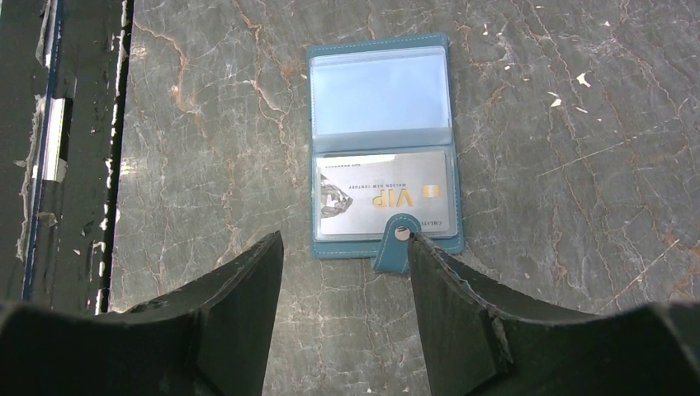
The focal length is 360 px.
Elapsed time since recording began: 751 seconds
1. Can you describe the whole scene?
An open blue-teal card holder with a clear pocket and a pale card marked VIP lies on a grey, stone-patterned surface. Two black gripper fingers reach in from the bottom edge. A dark strip with worn, pale-flecked edges runs down the left side.
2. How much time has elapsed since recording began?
751 seconds
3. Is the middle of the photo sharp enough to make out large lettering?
Yes, fairly sharp
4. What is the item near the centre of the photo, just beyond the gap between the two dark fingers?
It is an open blue-teal card holder with a pale card in it.
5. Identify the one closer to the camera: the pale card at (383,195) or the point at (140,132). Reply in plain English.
The pale card at (383,195), it seems.
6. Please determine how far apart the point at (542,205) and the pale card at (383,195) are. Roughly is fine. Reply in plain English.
The distance is about 0.11 metres.
